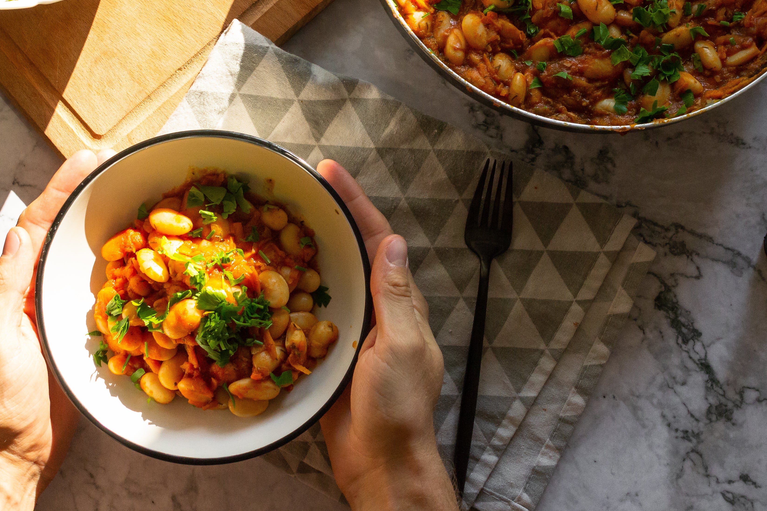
Of the fork handle and the spot at pixel (216, 307), the one sitting further away is the fork handle.
In camera coordinates, the black fork has a depth of 19.4 inches.
Measured point to point, the fork handle seen at (471, 378) and the spot at pixel (216, 307) are 6.5 inches apart.
The camera is separated from the spot at pixel (137, 330) by 17.3 inches.
The estimated depth of the spot at pixel (90, 346) from the camera is 17.7 inches.
The z-distance from the camera to the spot at pixel (207, 153) is 17.8 inches.
